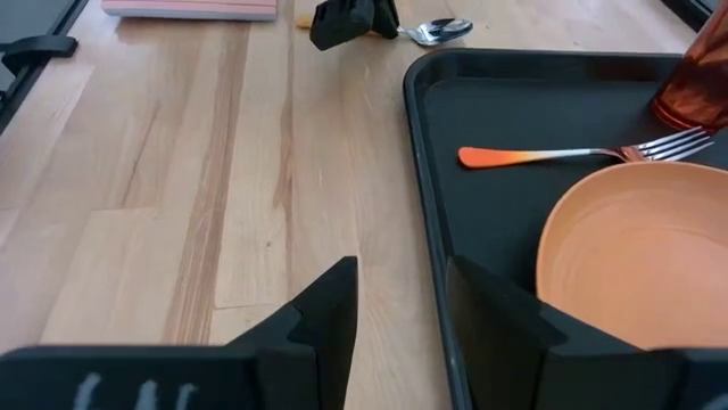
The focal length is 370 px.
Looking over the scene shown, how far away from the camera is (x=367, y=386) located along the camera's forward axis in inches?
7.97

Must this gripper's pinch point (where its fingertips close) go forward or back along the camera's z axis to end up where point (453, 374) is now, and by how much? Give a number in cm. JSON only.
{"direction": "forward", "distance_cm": 9.6}

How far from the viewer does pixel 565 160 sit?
0.309 meters

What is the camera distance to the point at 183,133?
0.993 feet

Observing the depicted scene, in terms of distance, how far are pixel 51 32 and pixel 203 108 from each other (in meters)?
0.210

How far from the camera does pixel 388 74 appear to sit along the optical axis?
0.362 meters

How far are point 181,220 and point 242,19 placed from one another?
0.259 m

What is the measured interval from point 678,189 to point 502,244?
14.1cm

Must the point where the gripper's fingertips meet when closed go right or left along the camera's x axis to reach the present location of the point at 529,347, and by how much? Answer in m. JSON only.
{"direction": "right", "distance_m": 0.017}

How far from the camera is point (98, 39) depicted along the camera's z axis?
1.221 ft

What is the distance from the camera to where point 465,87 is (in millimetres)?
355

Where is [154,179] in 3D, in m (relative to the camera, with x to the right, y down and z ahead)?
(-0.160, -0.021, 0.275)

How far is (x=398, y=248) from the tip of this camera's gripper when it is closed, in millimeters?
144

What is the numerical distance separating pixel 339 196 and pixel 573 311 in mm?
172

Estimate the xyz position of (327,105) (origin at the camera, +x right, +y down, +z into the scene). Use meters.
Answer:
(-0.036, -0.092, 0.331)

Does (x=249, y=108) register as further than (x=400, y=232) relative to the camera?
Yes

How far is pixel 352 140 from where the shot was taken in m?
0.308

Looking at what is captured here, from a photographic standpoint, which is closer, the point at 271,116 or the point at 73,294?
the point at 73,294

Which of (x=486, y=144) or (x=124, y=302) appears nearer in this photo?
(x=124, y=302)

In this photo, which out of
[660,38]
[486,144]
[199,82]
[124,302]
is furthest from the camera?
[660,38]

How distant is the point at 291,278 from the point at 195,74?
0.764 feet

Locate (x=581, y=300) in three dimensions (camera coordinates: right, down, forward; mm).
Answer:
(136, 58, 232)

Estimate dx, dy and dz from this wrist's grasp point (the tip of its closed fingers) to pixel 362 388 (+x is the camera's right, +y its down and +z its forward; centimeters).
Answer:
(-1.3, 8.1, 9.2)

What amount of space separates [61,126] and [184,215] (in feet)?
0.487

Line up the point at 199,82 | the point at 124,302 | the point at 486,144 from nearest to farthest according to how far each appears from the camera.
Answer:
the point at 124,302, the point at 486,144, the point at 199,82

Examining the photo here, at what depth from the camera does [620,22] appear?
0.449m

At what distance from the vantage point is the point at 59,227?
24.8cm
